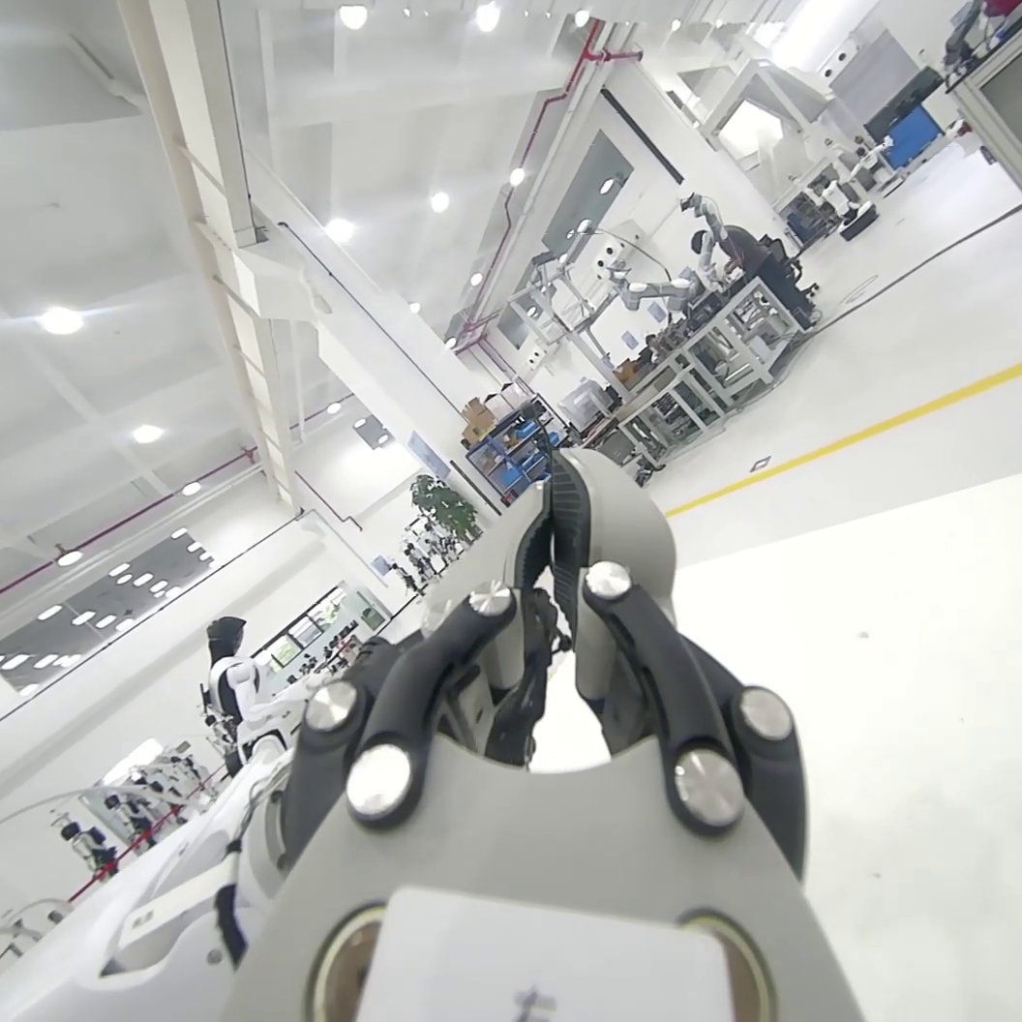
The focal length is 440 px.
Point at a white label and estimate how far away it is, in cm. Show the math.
Pixel: (453, 956)
Edge pixels: (375, 954), (724, 954)
Span in pixels = 724 - 375 = 349 px
True span: about 4.0 cm
Distance from the camera = focal length * true span / span in pixels = 440 * 4.0 / 349 = 5.0 cm
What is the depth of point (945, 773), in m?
0.254
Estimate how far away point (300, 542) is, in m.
7.221
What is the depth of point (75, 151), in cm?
308.3
